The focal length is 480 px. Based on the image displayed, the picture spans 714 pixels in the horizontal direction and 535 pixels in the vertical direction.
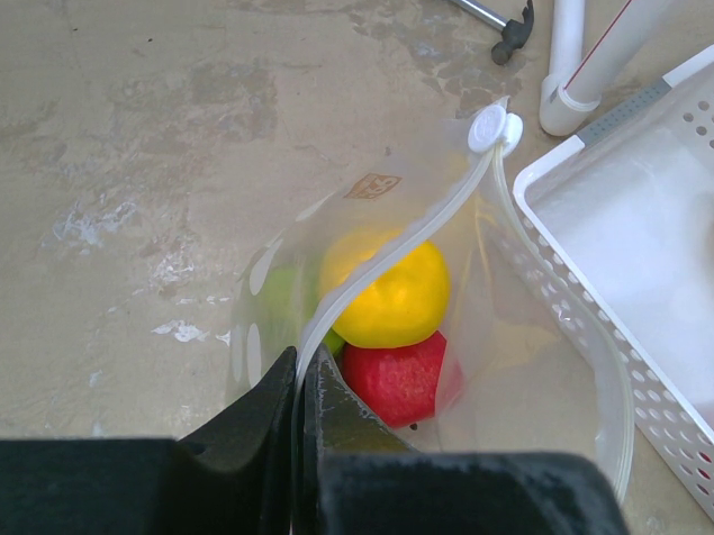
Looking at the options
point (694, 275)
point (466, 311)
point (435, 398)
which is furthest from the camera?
point (694, 275)

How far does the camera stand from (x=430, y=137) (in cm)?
40.7

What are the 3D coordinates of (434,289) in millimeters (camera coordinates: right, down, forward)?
(41, 12, 263)

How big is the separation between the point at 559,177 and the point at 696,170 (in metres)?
0.145

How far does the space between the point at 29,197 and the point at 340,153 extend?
25.7cm

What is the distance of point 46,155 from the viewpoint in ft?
1.275

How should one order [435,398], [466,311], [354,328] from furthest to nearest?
[466,311]
[435,398]
[354,328]

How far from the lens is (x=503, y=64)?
436 millimetres

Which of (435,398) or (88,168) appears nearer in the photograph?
(435,398)

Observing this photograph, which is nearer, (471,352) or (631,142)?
(471,352)

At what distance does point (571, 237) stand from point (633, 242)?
1.96 inches

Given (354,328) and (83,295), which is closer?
(354,328)

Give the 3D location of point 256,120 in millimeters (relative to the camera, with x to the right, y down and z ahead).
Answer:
(-86, -125, 408)

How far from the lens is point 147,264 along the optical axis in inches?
14.58

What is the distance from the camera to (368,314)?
255mm

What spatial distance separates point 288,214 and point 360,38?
0.179 metres

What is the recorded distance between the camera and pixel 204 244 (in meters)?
0.377

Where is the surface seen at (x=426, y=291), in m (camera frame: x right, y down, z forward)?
(0.037, 0.013, 0.260)

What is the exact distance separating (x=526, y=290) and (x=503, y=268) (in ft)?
0.087

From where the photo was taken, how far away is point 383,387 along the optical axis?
0.945 feet

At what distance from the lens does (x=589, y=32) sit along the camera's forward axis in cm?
44.9

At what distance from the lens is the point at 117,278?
0.366 metres

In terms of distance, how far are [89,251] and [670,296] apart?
457mm
